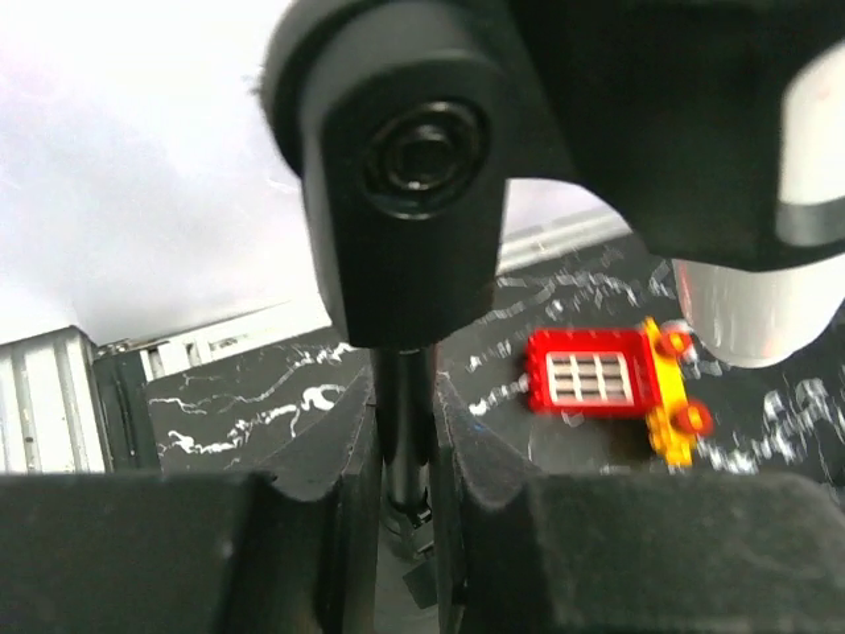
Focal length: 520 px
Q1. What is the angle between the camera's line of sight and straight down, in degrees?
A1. 28

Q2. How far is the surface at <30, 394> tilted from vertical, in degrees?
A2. 87

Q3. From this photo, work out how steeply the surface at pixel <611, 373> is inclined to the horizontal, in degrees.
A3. 8

